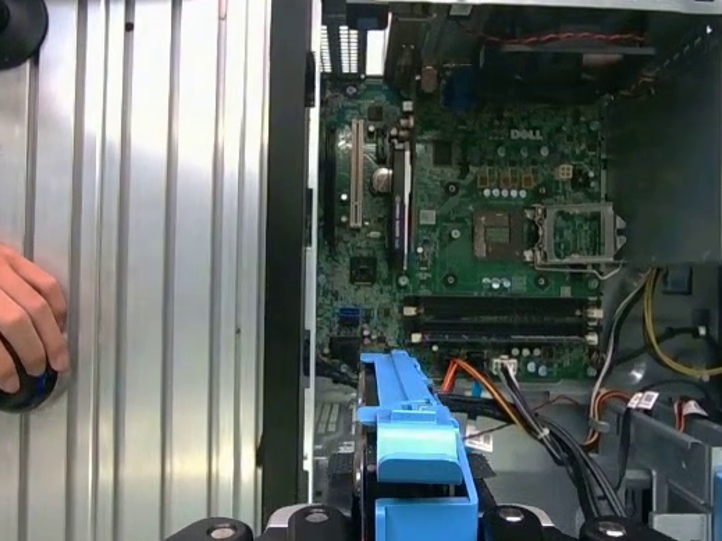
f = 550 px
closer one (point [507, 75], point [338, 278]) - point [507, 75]
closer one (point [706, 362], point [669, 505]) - point [669, 505]
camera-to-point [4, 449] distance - 46.4 centimeters
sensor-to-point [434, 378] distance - 43.8 centimeters
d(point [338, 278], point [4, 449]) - 31.7 centimeters
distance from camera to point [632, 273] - 45.7 centimeters
